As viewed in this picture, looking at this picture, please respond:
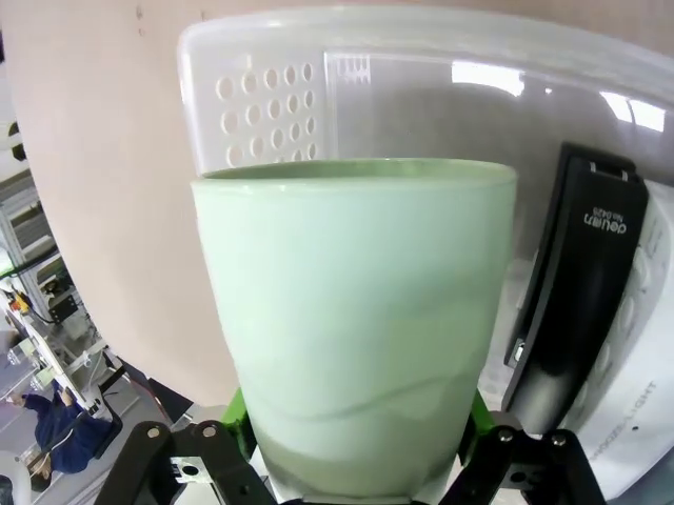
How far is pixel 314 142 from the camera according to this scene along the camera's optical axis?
16.9 cm

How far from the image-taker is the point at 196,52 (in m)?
0.101

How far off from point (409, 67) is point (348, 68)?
0.091 feet

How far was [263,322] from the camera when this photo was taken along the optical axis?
0.074m

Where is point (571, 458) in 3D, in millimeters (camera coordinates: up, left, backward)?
(-53, -63, -79)

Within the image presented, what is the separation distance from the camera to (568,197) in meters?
0.107

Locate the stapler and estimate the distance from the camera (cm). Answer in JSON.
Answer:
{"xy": [576, 277], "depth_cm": 11.1}

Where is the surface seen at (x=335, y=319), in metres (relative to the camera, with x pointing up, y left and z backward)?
(-0.011, 0.000, -0.069)

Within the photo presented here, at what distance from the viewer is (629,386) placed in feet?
0.297

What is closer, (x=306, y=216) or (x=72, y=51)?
(x=306, y=216)

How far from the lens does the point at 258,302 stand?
0.237 ft

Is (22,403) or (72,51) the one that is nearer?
(72,51)

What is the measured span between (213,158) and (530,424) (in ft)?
0.546

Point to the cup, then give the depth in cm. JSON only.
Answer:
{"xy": [358, 317], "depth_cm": 6.8}

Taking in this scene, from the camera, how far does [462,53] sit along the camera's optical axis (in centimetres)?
12.8

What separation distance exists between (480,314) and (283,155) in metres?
0.109

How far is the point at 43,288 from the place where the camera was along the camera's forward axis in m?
1.409

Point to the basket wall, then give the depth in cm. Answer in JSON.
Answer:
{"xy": [270, 93], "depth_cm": 13.6}

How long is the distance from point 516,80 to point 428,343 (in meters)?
0.113

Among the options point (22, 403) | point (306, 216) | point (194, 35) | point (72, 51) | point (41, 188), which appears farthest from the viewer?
point (22, 403)
